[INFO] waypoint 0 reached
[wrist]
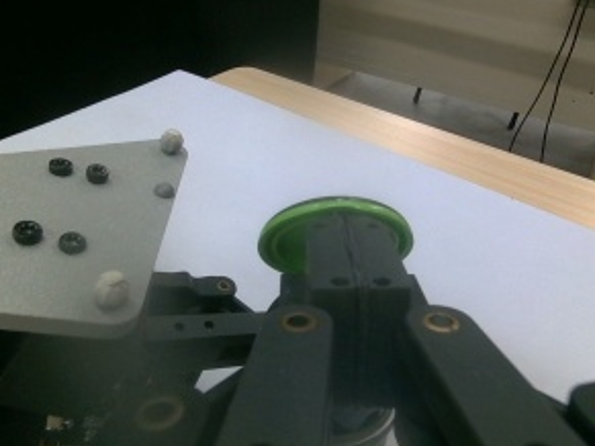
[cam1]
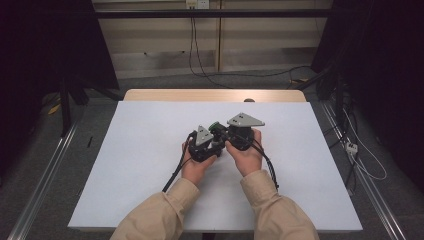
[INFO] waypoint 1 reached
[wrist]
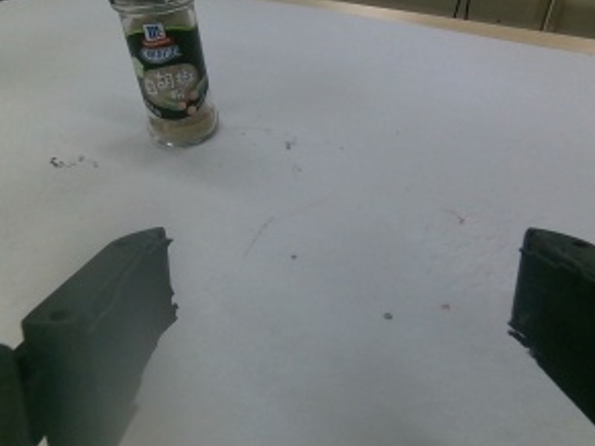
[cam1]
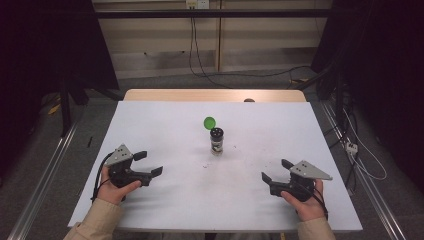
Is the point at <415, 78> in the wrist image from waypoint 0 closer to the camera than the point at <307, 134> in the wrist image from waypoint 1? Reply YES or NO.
NO
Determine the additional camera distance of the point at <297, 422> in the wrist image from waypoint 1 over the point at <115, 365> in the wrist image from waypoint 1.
around 6.1 centimeters
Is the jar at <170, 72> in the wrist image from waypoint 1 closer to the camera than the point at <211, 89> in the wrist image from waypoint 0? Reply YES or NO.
YES
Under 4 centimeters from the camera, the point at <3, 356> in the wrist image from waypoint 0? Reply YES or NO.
NO
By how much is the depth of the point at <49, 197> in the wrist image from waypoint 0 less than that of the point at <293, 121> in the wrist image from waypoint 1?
18.9 centimeters
